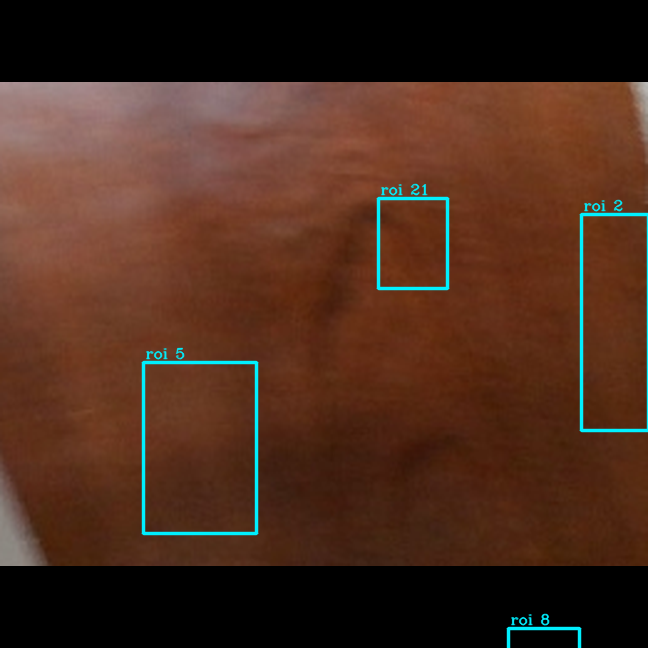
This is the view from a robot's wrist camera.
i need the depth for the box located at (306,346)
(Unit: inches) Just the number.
13.4
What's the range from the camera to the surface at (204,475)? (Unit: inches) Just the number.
13.8
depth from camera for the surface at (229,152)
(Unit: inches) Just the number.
12.6
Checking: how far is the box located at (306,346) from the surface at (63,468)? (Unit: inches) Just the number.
3.9
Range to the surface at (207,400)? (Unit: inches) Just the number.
13.5
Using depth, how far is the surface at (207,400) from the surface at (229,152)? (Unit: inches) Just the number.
3.5
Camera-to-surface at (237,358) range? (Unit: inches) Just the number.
13.4
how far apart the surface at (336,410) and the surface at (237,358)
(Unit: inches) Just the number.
1.6
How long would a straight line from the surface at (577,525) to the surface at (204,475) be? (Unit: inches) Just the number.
5.6
